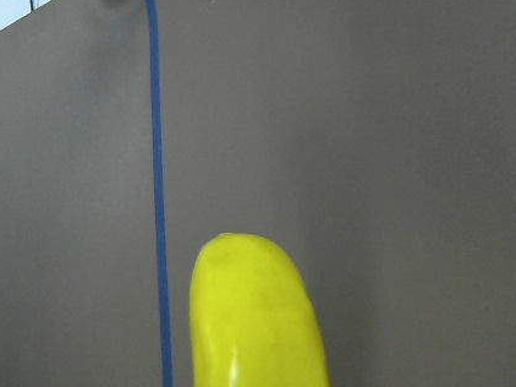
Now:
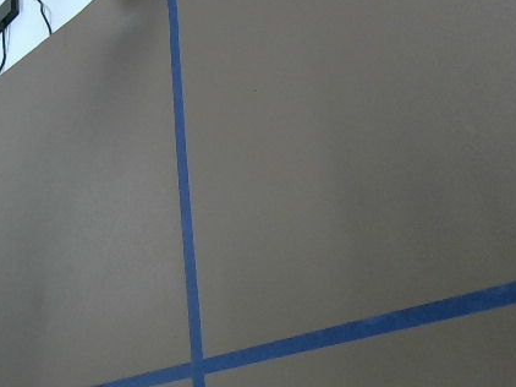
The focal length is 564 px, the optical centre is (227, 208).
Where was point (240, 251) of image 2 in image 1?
hidden
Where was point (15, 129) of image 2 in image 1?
out of view
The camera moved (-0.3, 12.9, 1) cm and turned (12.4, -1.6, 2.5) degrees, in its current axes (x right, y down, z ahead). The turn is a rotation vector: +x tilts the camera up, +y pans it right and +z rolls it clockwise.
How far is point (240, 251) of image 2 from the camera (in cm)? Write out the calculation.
Match in image 1: hidden, so can't triangulate
Depth by eye: about 37.8 cm
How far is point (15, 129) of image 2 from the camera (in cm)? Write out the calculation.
Match in image 1: out of view, so can't triangulate
Depth by eye: about 62.2 cm
